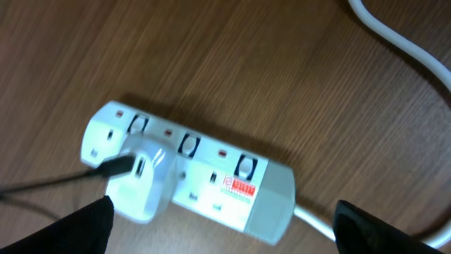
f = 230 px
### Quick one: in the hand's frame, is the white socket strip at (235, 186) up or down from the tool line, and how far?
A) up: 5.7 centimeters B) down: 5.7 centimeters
B

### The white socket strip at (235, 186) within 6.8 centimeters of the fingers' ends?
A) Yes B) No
B

